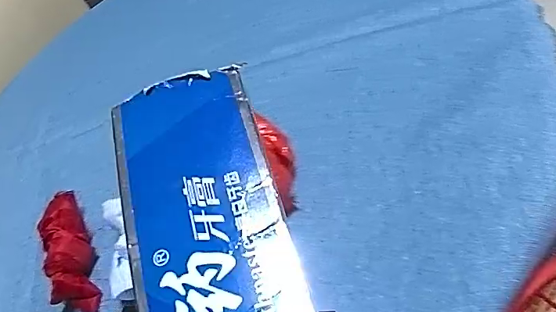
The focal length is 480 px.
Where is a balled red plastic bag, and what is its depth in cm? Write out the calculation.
Position in the image: (66, 240)
Edge pixels: (43, 259), (93, 251)
Apparent size = √((93 − 43)² + (259 − 251)²) = 51 px
Physical size ≈ 4.0 cm
Distance from the camera = focal length × physical size / apparent size = 480 × 4.0 / 51 = 37.6 cm
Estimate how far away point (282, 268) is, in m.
0.10
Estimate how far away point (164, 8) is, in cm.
64.1
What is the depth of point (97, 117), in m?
0.54
